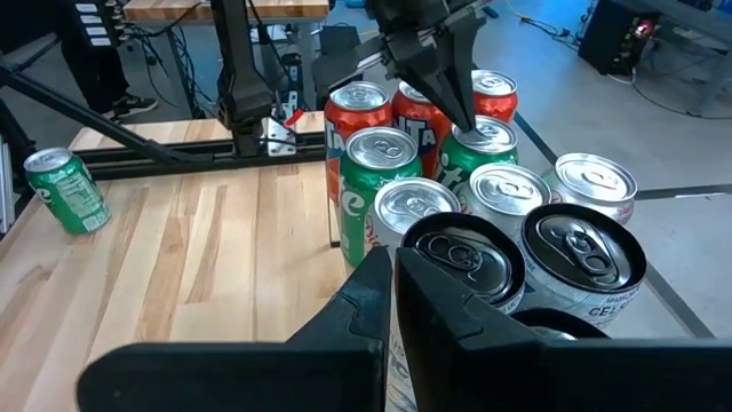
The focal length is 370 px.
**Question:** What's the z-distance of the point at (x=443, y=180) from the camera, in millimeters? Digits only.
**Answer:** 301

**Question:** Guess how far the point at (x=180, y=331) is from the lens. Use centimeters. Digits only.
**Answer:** 45.1

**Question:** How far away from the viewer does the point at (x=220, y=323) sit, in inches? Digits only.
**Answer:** 18.1

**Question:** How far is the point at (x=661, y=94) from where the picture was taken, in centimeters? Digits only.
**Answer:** 267.5

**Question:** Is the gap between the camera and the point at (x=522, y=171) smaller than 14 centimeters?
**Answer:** no

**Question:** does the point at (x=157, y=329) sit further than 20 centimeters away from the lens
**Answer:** yes

